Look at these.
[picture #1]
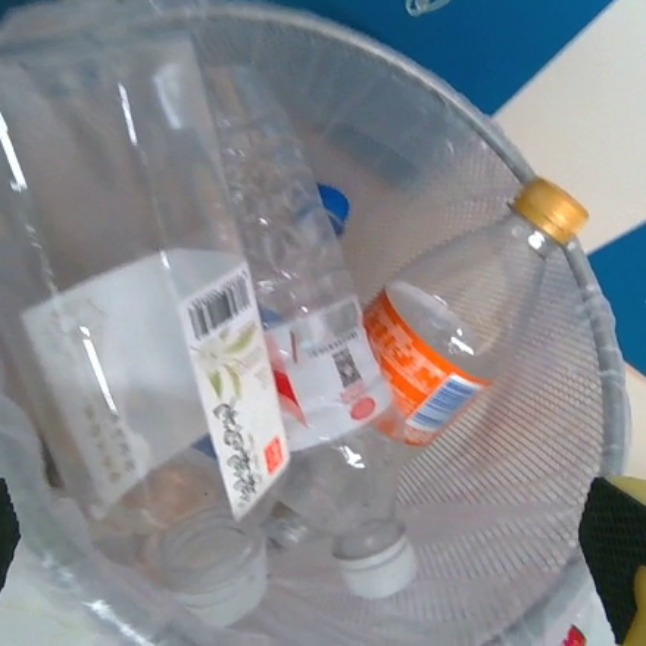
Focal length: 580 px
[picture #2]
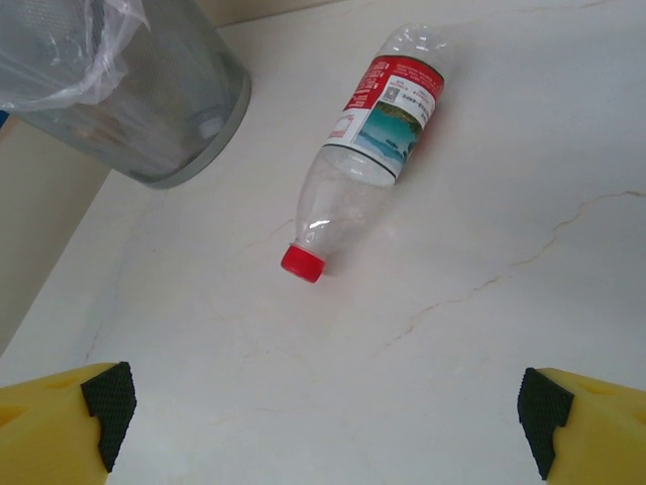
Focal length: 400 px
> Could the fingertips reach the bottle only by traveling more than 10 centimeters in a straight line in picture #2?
Yes.
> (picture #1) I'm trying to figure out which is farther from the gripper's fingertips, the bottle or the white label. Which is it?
The bottle.
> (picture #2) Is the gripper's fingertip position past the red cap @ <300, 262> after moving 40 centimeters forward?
Yes.
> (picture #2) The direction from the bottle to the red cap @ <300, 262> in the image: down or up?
Down.
